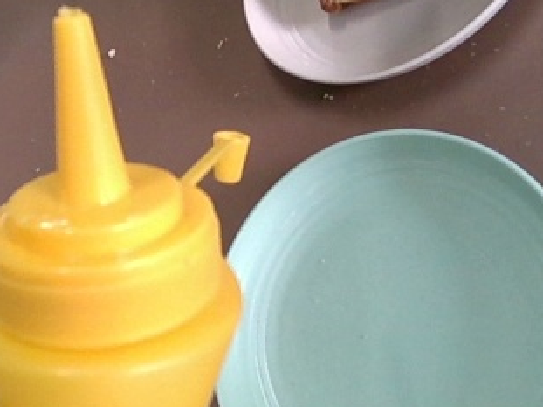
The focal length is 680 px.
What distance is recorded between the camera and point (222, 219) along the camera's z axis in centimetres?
44.8

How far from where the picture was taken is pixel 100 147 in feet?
0.309

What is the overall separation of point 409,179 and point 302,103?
103mm

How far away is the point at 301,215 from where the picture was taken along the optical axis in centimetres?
39.6

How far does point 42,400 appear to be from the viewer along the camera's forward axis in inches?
3.67

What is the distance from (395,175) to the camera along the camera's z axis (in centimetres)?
37.0

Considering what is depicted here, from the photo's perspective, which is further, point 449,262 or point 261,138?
point 261,138

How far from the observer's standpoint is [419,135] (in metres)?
0.353

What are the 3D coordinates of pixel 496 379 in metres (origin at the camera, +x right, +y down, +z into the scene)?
(0.100, 0.079, 0.320)

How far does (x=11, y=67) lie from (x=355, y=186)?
445 mm

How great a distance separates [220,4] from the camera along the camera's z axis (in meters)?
0.512

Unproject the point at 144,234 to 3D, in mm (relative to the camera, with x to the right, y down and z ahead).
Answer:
(-18, 4, 94)

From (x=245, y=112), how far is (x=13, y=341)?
0.380m

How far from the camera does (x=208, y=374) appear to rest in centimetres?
10.3

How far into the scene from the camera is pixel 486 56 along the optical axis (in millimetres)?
377

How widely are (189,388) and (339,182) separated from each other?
0.962ft

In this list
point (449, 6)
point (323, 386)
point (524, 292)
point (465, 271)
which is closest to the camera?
point (524, 292)

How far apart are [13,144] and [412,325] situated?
435mm

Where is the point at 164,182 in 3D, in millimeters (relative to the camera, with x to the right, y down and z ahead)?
(-16, -3, 101)

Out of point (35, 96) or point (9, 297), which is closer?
point (9, 297)

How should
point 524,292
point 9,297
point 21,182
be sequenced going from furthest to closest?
1. point 21,182
2. point 524,292
3. point 9,297

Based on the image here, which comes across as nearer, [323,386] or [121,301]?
[121,301]

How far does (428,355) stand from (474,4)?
0.630 feet
